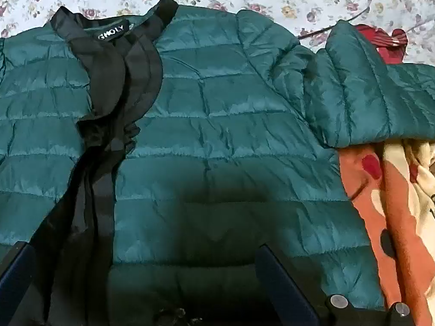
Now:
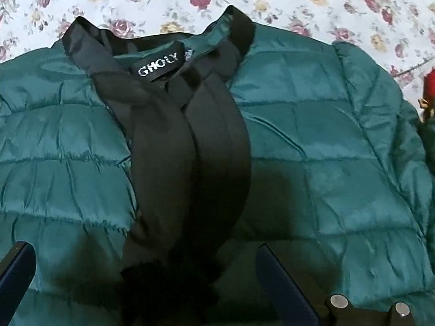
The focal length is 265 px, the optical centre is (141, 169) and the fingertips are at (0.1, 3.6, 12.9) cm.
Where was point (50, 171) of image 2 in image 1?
[40, 94]
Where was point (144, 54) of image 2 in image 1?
[103, 27]
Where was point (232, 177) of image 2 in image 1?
[151, 87]
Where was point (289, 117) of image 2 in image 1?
[192, 56]
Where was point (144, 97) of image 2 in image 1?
[100, 50]
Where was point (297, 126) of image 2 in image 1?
[197, 60]
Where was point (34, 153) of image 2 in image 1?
[29, 88]
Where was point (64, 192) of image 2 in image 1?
[49, 104]
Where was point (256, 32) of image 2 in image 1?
[177, 10]
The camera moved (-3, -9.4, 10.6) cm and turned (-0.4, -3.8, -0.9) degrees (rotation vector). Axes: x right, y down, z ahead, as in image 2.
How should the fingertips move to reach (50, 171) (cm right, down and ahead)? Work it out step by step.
Match in image 1: (40, 94)
Lens distortion: too large to triangulate
Depth by eye ≈ 19.5 cm
Right of the camera ≈ -7.0 cm
Down from the camera ≈ 0.1 cm
Offset = (right, down, depth) - fingertips = (-7.0, 0.1, 19.5) - (0.1, 3.6, 12.9) = (-7.1, -3.5, 6.6) cm
Between the fingers? no
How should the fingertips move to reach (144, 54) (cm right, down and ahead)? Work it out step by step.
Match in image 1: (103, 27)
Lens distortion: too large to triangulate
Depth by eye ≈ 21.2 cm
Right of the camera ≈ 0.3 cm
Down from the camera ≈ -9.9 cm
Offset = (right, down, depth) - fingertips = (0.3, -9.9, 21.2) - (0.1, 3.6, 12.9) = (0.2, -13.5, 8.3) cm
Between the fingers? no
